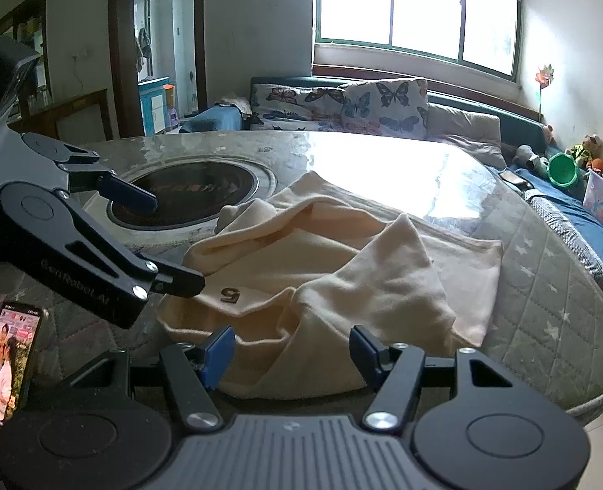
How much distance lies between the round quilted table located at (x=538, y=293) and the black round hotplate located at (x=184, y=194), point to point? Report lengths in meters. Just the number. 0.481
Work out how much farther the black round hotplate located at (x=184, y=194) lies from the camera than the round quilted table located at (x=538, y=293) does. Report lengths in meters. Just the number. 0.158
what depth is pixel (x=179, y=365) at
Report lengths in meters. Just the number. 0.082
